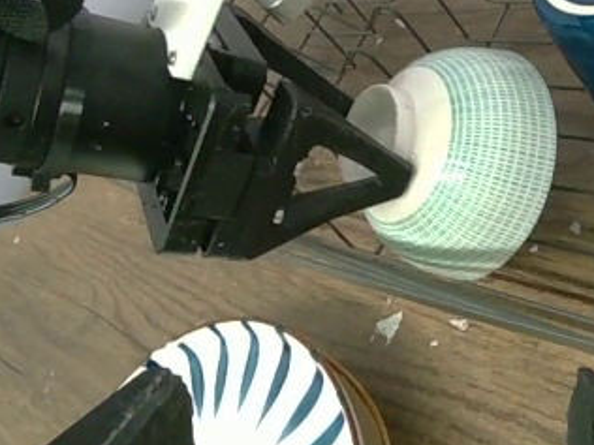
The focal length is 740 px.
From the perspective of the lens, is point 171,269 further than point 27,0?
Yes

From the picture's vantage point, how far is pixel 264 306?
46.5 centimetres

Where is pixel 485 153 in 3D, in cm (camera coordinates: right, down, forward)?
(7.8, -2.9, 29.4)

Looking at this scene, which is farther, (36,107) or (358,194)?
(358,194)

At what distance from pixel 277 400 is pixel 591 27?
0.224 meters

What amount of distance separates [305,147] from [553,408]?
16.7 centimetres

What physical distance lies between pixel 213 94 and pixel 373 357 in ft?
0.684

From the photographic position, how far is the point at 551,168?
11.84 inches

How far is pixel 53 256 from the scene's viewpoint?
65.8 cm

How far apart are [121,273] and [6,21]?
0.376m

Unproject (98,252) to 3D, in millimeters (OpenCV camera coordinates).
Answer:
(-158, 23, 614)

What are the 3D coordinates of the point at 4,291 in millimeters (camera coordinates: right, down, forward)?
(-255, 59, 679)

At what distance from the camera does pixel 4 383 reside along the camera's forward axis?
60.4 centimetres

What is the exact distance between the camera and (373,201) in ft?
0.975

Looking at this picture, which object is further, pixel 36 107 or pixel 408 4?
pixel 408 4

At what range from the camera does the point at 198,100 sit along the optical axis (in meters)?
0.240

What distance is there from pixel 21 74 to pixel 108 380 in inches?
13.22

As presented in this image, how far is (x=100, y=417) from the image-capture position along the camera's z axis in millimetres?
80

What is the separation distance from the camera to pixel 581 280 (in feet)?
1.111

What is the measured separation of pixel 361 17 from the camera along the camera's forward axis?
0.553 metres

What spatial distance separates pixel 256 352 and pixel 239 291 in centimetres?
10.1

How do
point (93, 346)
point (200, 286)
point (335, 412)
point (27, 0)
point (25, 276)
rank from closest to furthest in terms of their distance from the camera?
point (27, 0) → point (335, 412) → point (200, 286) → point (93, 346) → point (25, 276)

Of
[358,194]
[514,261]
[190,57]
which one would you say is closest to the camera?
[190,57]
